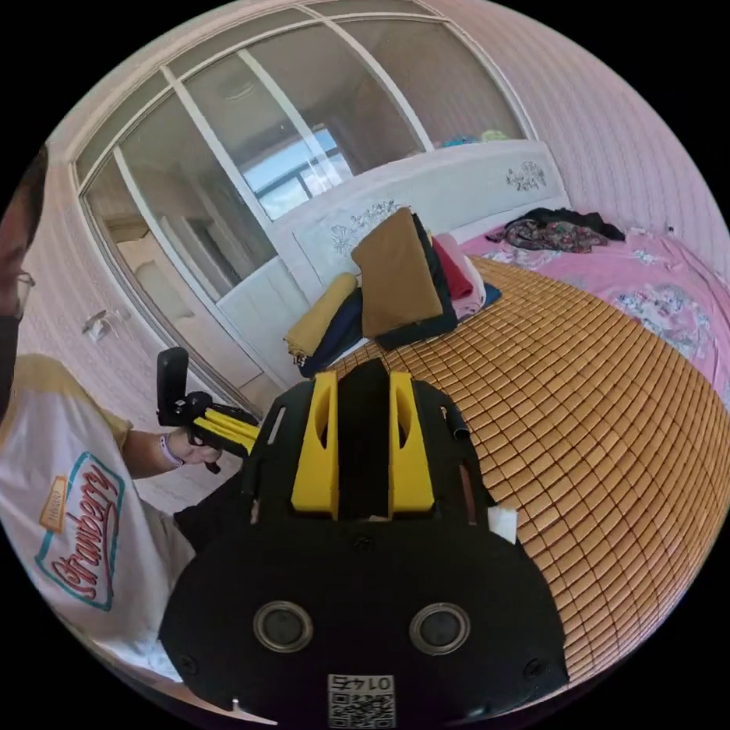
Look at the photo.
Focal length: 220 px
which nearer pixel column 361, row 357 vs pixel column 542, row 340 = pixel column 542, row 340
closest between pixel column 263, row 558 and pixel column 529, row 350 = pixel column 263, row 558
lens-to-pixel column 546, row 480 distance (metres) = 0.190
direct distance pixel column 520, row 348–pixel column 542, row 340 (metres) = 0.051
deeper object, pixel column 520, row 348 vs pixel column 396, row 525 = pixel column 520, row 348
